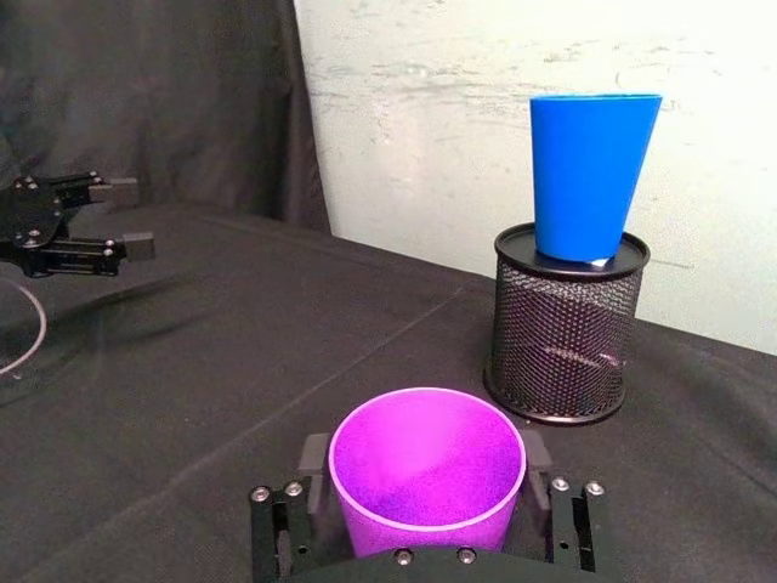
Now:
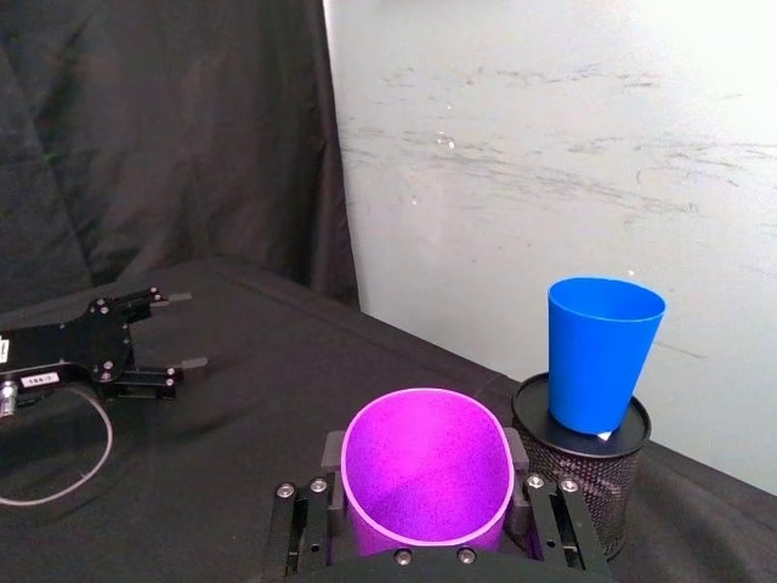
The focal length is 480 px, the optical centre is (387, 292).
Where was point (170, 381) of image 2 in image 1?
[109, 252]
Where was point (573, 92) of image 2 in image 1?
out of view
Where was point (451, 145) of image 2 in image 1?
[422, 73]
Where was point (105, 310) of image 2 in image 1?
[33, 186]
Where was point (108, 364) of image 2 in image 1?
[34, 233]
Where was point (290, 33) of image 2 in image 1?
out of view
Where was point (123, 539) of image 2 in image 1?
[58, 429]
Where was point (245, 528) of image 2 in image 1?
[200, 412]
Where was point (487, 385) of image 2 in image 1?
[467, 283]
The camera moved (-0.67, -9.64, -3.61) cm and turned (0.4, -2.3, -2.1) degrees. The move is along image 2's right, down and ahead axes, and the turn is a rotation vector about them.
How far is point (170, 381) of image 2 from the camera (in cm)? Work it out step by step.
Match in image 1: (109, 252)
Lens distortion: small
With the camera's turn undone = (109, 252) rotated by (-0.4, 2.3, 2.1) degrees = (136, 247)
Disparity in y = 247 − 381 = -134 px
Pixels from centre = 247 − 292 = -45 px
Depth = (focal length × move down − pixels from centre × move ahead) ÷ disparity = (480 × (-9.64) − (-45) × (-3.61)) ÷ (-134) = (-4627.2 − 162.45) ÷ (-134) = -4789.65 ÷ (-134) = 35.7 cm
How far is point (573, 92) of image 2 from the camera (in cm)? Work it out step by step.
Match in image 1: out of view, so can't triangulate
Estimated depth ≈ 62.6 cm
